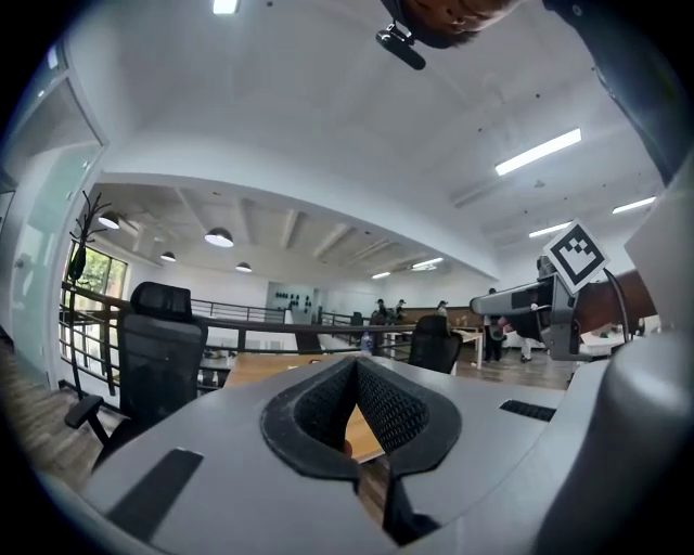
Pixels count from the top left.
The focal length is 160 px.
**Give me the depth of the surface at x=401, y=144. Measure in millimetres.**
2227 millimetres

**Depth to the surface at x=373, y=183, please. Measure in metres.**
2.075 metres

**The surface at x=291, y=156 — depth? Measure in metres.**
1.551 metres

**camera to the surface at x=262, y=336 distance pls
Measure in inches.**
204.4 inches

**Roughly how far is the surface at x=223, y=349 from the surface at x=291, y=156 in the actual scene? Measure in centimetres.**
203.3 centimetres

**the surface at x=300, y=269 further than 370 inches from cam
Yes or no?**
no

